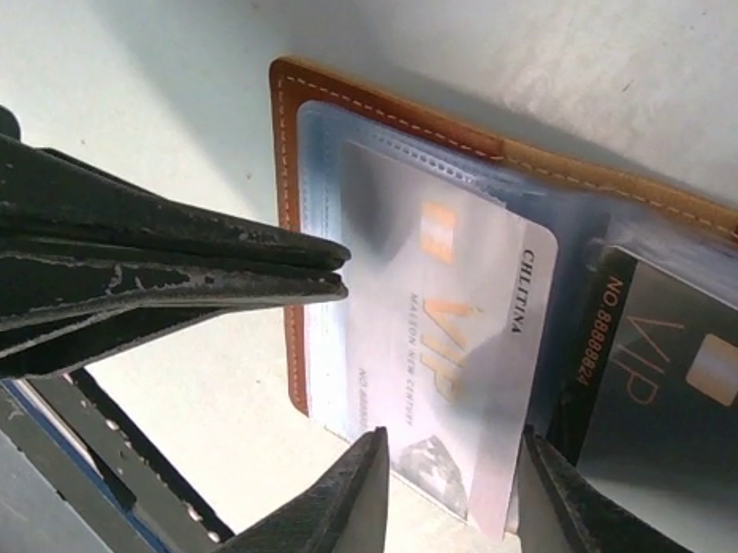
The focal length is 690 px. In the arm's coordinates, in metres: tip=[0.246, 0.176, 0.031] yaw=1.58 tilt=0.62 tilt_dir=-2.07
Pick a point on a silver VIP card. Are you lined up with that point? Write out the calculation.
Silver VIP card: pixel (450, 268)
Going straight down, the gripper lands at: (472, 423)
Error right in the picture ≈ -0.007 m
Error up in the picture ≈ 0.037 m
Picture right, in the arm's axes = (cos(yaw), sin(yaw)) = (cos(1.58), sin(1.58)) = (-0.009, 1.000)
Picture up, in the arm's axes = (-sin(yaw), cos(yaw)) = (-1.000, -0.009)
Move = error right * picture right + error up * picture up = -0.007 * (-0.009, 1.000) + 0.037 * (-1.000, -0.009) = (-0.037, -0.007) m
Target = tip + move = (0.246, 0.176) + (-0.037, -0.007) = (0.209, 0.169) m
Length of the move = sqrt((-0.037)^2 + (-0.007)^2) = 0.038 m
Lined up (within 0.02 m)? 0.038 >= 0.02, so no
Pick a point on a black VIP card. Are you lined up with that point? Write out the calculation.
Black VIP card: pixel (711, 415)
Going straight down, the gripper lands at: (472, 423)
Error right in the picture ≈ 0.049 m
Error up in the picture ≈ 0.025 m
Picture right, in the arm's axes = (cos(yaw), sin(yaw)) = (cos(1.58), sin(1.58)) = (-0.009, 1.000)
Picture up, in the arm's axes = (-sin(yaw), cos(yaw)) = (-1.000, -0.009)
Move = error right * picture right + error up * picture up = 0.049 * (-0.009, 1.000) + 0.025 * (-1.000, -0.009) = (-0.025, 0.049) m
Target = tip + move = (0.246, 0.176) + (-0.025, 0.049) = (0.221, 0.225) m
Length of the move = sqrt((-0.025)^2 + 0.049^2) = 0.055 m
Lined up (within 0.02 m)? 0.055 >= 0.02, so no
